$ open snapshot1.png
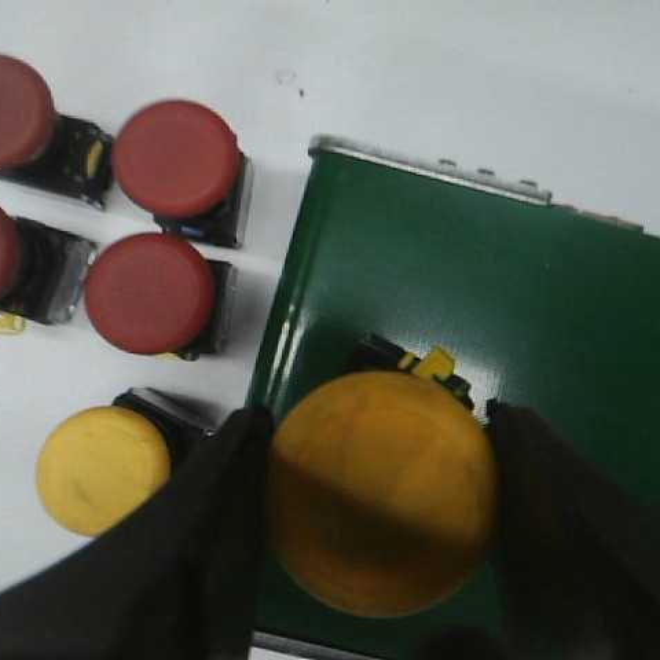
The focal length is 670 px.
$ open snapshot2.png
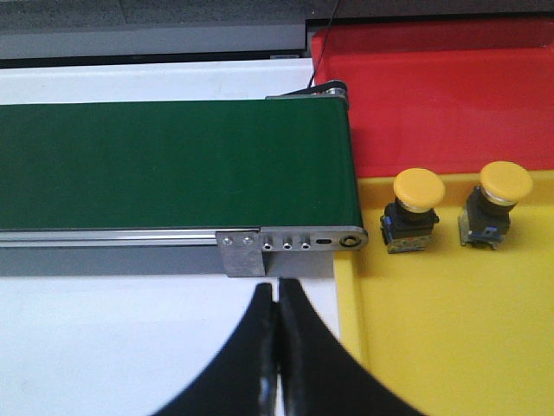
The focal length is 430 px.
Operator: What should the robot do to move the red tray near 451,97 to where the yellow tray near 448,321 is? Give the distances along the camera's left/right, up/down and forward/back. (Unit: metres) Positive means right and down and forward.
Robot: [-0.071, 0.213, -0.167]
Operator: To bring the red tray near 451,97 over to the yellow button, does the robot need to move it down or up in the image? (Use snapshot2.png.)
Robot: down
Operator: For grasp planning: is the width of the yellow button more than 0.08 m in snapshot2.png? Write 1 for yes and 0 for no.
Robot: 0
